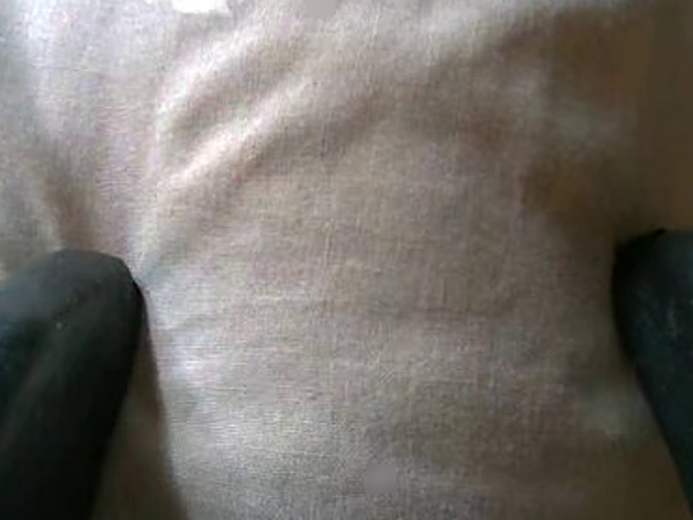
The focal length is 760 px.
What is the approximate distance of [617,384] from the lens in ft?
0.296

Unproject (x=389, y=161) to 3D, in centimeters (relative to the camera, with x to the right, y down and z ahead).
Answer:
(0.5, -1.2, 8.9)

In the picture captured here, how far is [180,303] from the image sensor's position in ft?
0.310

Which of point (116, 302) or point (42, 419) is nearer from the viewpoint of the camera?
point (42, 419)

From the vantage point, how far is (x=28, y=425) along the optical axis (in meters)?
0.069

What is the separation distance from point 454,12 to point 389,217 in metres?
0.026

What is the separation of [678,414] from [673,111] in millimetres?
38

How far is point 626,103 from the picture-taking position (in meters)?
0.092

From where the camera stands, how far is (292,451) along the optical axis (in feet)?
0.276

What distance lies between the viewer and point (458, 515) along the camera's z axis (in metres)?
0.082

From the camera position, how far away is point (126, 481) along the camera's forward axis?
0.090 m

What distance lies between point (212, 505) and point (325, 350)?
0.072 ft

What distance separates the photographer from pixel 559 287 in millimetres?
90

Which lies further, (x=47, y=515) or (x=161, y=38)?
(x=161, y=38)

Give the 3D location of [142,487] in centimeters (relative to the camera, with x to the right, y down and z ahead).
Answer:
(-2.5, 2.7, 9.0)

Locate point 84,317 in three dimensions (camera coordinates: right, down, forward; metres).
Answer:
(-0.031, 0.007, 0.087)

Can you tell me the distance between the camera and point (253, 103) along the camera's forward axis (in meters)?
0.094

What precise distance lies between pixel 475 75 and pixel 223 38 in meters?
0.033

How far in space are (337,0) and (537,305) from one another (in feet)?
0.146

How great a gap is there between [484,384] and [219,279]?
3.5 centimetres
